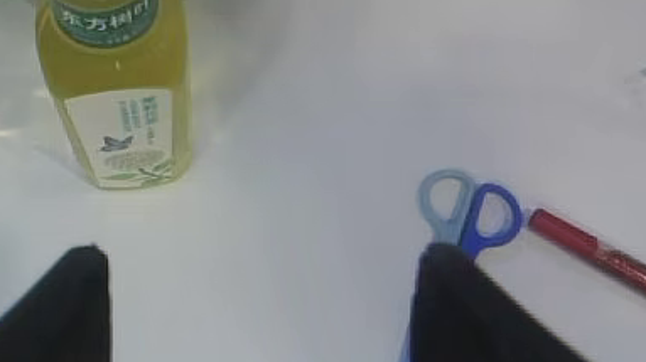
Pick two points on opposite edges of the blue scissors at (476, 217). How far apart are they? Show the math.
Real size ~ 5.4 cm
Opposite edges: (419, 191), (515, 236)
Size in pixels = sqrt((515 - 419)**2 + (236 - 191)**2) = 106 px
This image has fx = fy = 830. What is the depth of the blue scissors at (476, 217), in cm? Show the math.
Depth = focal length * real size / size in pixels = 830 * 5.4 / 106 = 42.3 cm
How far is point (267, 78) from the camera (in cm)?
47.3
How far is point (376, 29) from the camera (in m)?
0.490
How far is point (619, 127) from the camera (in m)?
0.470
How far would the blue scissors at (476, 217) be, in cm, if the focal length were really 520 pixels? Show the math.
Depth = focal length * real size / size in pixels = 520 * 5.4 / 106 = 26.5 cm
